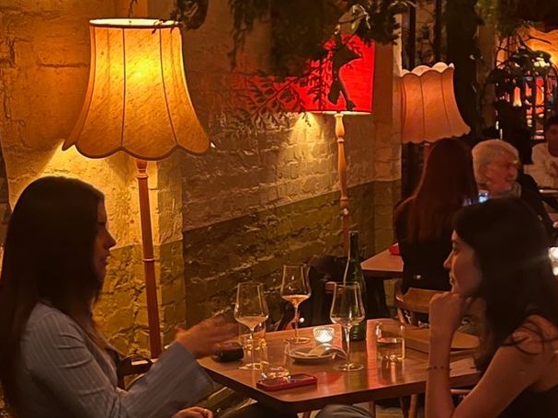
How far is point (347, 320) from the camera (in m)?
2.48
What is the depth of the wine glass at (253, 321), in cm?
235.7
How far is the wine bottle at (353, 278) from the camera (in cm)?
262.3
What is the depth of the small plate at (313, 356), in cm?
249.2
